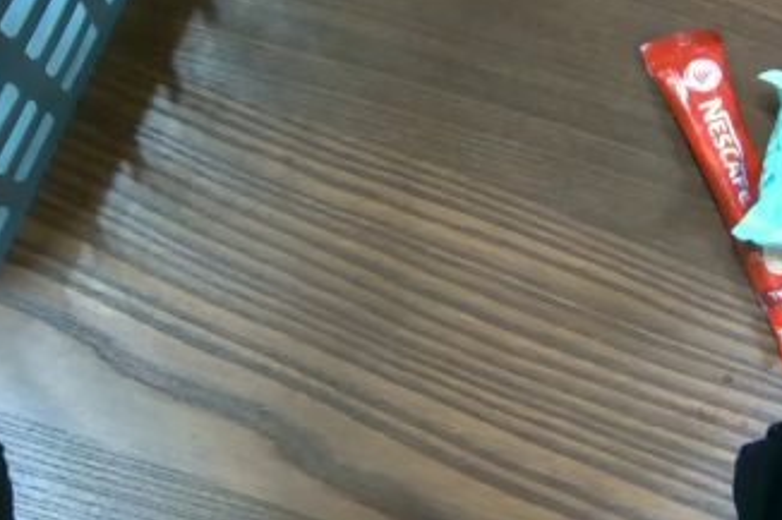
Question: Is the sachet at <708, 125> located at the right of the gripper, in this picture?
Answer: Yes

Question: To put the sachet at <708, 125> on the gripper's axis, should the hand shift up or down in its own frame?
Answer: down

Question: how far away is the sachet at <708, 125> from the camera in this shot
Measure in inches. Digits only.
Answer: 12.8

